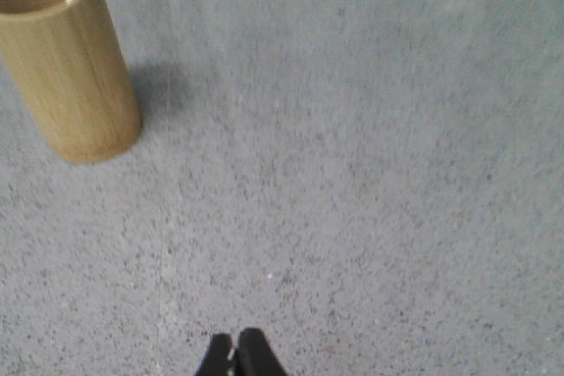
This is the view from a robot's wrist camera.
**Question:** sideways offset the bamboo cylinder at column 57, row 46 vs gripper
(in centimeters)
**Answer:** 11.2 cm left

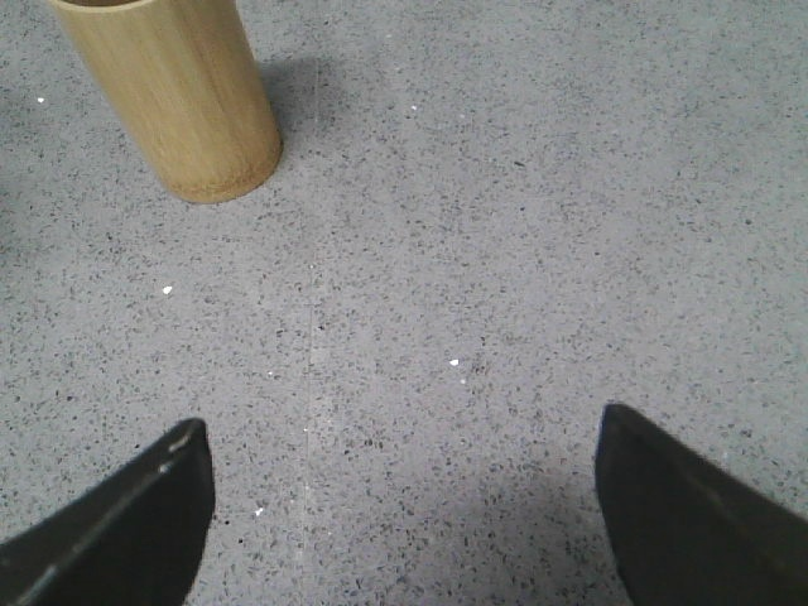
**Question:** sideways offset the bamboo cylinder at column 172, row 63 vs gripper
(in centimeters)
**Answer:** 10.7 cm left

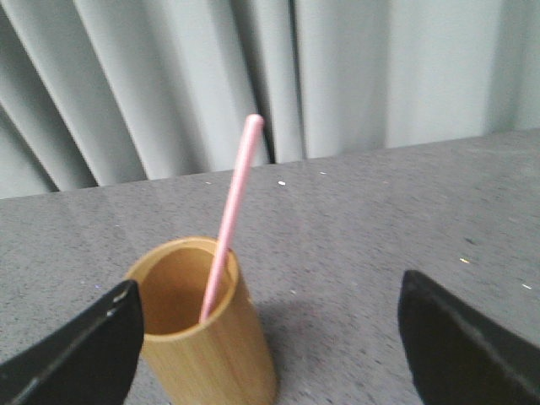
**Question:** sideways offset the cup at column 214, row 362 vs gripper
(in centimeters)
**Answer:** 3.5 cm left

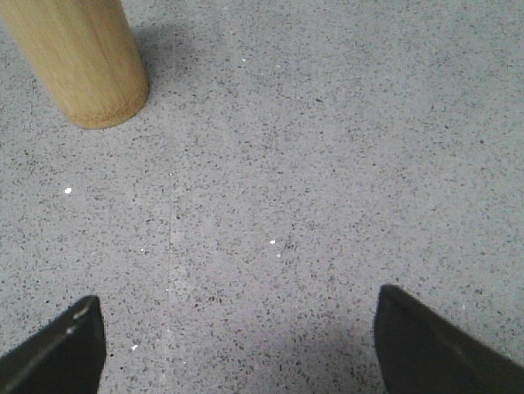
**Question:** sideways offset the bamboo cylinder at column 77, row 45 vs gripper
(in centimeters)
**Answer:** 10.8 cm left

